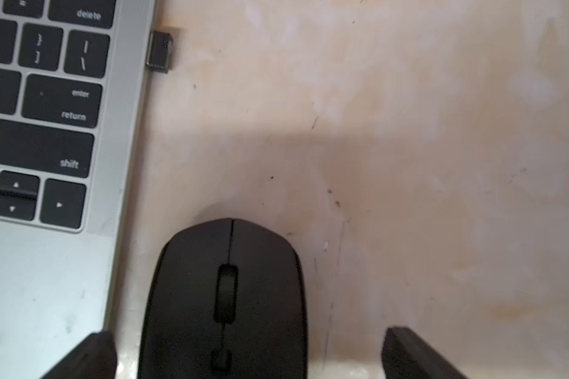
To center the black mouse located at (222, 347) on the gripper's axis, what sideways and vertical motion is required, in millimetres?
8 mm to the left, 1 mm up.

